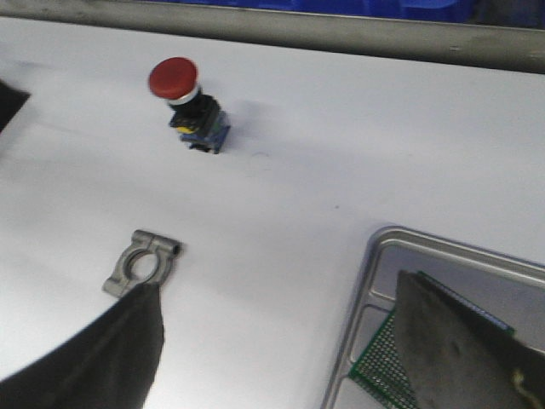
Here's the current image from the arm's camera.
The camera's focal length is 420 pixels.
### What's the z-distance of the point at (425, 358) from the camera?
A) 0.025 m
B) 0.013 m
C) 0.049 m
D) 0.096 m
D

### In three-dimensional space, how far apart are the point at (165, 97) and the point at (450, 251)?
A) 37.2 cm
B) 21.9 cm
B

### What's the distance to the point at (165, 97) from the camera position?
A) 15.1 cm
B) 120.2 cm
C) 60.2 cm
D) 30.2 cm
D

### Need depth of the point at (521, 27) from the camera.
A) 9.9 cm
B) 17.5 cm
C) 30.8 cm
C

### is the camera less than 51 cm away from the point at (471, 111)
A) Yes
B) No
A

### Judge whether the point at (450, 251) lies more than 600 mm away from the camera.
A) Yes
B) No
B

